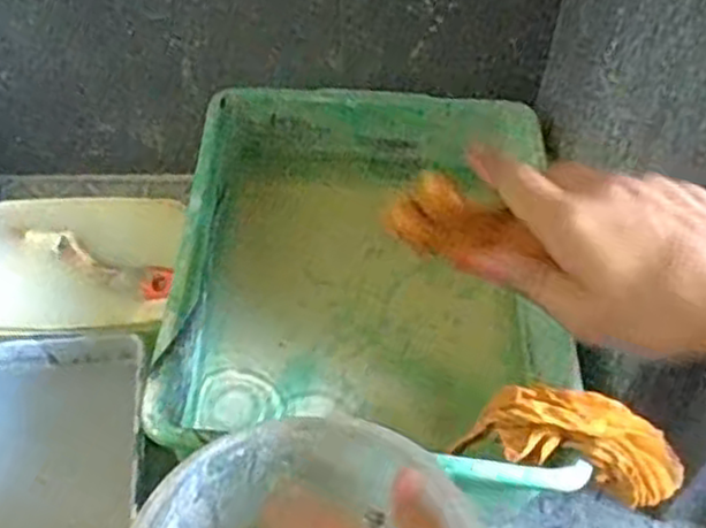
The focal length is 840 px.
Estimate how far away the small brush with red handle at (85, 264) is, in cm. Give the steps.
Edge pixels: (23, 236), (170, 289)
Actual size: about 13.4 cm
Size in pixels = sqrt((170 - 23)^2 + (289 - 236)^2) = 156 px
Distance = focal length * actual size / size in pixels = 840 * 13.4 / 156 = 72.2 cm
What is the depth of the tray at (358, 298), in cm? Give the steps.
Edge pixels: (143, 384), (581, 384)
Actual size: about 37.4 cm
Size in pixels = 581 - 143 = 438 px
Distance = focal length * actual size / size in pixels = 840 * 37.4 / 438 = 71.7 cm
